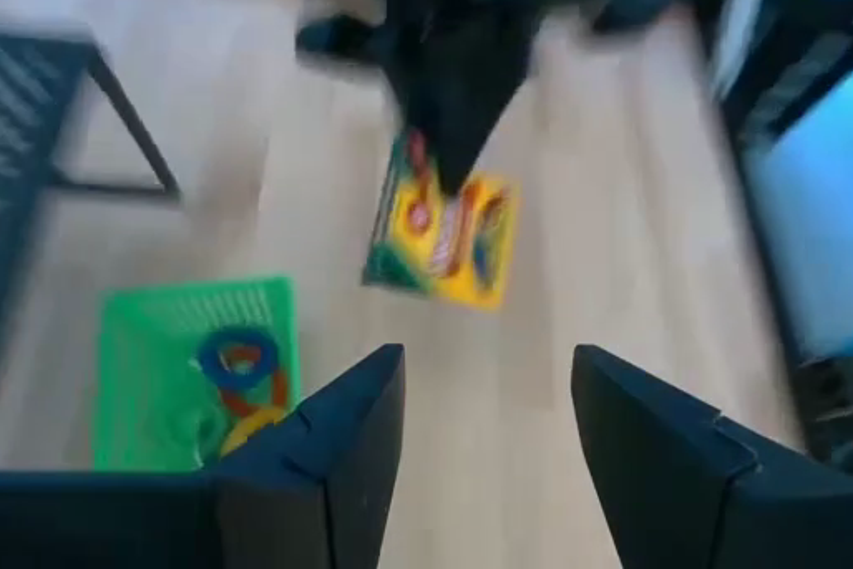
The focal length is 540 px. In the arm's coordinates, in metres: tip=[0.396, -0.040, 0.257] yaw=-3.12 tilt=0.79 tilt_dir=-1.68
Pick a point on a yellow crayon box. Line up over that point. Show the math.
Yellow crayon box: at (438, 256)
Where the gripper would land: (401, 477)
Offset right in the picture ~ 0.009 m
Offset up in the picture ~ 0.099 m
Picture right, in the arm's axes = (cos(yaw), sin(yaw)) = (cos(-3.12), sin(-3.12)) = (-1.000, -0.022)
Picture up, in the arm's axes = (-sin(yaw), cos(yaw)) = (0.022, -1.000)
Move = offset right * picture right + offset up * picture up = 0.009 * (-1.000, -0.022) + 0.099 * (0.022, -1.000) = (-0.007, -0.099) m
Target = tip + move = (0.396, -0.040) + (-0.007, -0.099) = (0.389, -0.139) m
Length of the move = sqrt((-0.007)**2 + (-0.099)**2) = 0.099 m
Lined up before the move (within 0.02 m)? 0.099 >= 0.02, so no
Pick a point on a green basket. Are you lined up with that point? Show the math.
Green basket: at (161, 417)
Where the gripper would land: (401, 477)
Offset right in the picture ~ -0.153 m
Offset up in the picture ~ 0.033 m
Picture right, in the arm's axes = (cos(yaw), sin(yaw)) = (cos(-3.12), sin(-3.12)) = (-1.000, -0.022)
Picture up, in the arm's axes = (-sin(yaw), cos(yaw)) = (0.022, -1.000)
Move = offset right * picture right + offset up * picture up = -0.153 * (-1.000, -0.022) + 0.033 * (0.022, -1.000) = (0.154, -0.030) m
Target = tip + move = (0.396, -0.040) + (0.154, -0.030) = (0.550, -0.070) m
Length of the move = sqrt(0.154**2 + (-0.030)**2) = 0.157 m
Lined up (within 0.02 m)? 0.157 >= 0.02, so no
